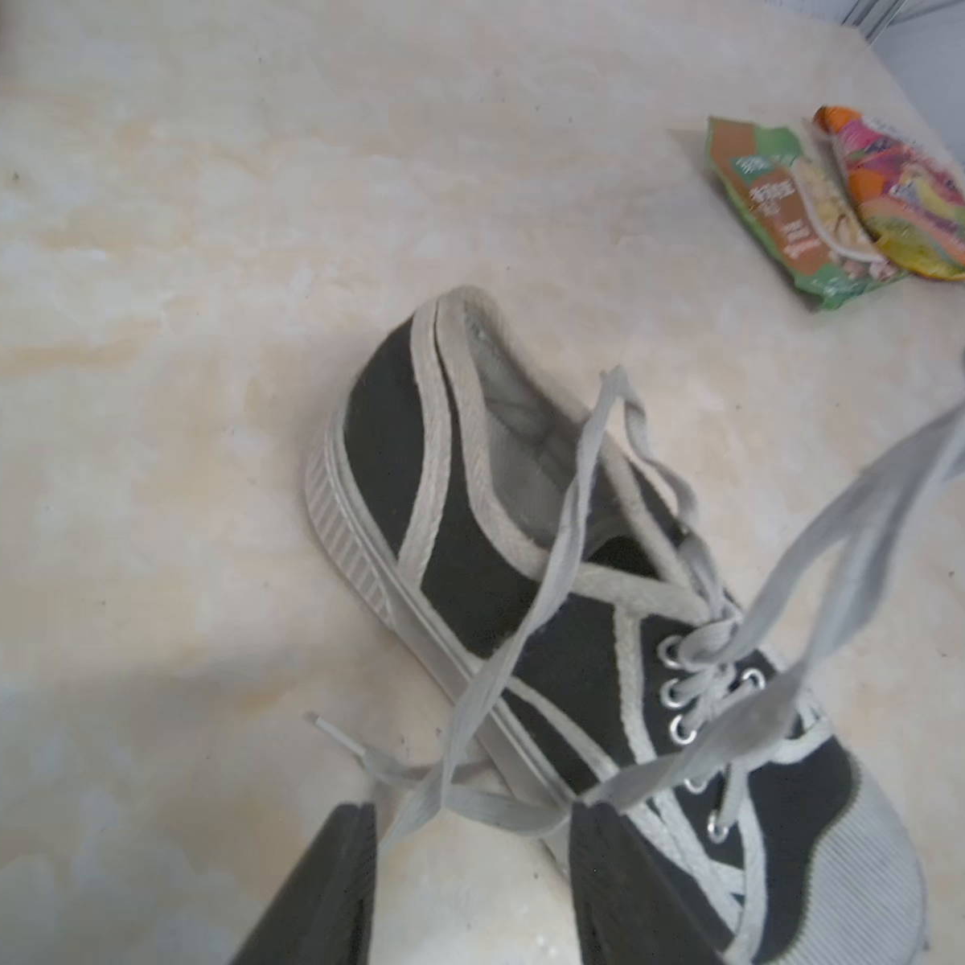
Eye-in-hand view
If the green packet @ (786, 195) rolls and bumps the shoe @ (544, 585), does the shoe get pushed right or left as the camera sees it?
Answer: left
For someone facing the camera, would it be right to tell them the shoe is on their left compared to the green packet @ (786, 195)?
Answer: no
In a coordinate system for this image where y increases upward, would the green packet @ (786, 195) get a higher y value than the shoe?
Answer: yes
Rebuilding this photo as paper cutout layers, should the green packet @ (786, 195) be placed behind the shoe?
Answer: yes
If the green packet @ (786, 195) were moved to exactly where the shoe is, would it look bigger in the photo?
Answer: yes
